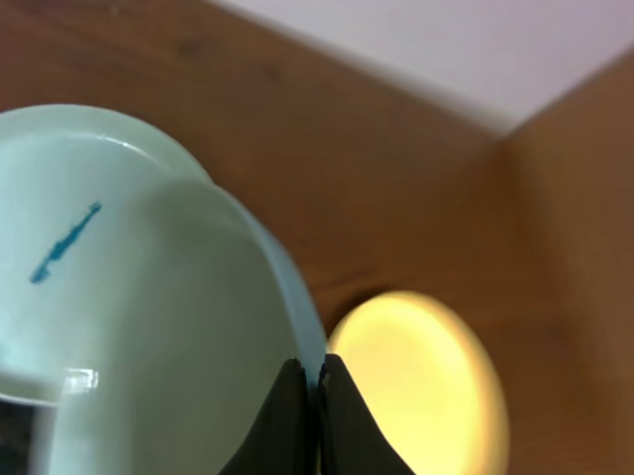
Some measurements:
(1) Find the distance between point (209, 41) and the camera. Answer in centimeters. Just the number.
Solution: 43.4
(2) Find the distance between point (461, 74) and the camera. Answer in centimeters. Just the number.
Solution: 59.3
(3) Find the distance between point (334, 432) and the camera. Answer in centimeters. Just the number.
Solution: 6.3
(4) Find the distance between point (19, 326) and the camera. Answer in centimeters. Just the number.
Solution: 23.1
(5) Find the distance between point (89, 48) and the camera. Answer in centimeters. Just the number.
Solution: 35.0
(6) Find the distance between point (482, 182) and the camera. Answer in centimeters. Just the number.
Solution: 63.4
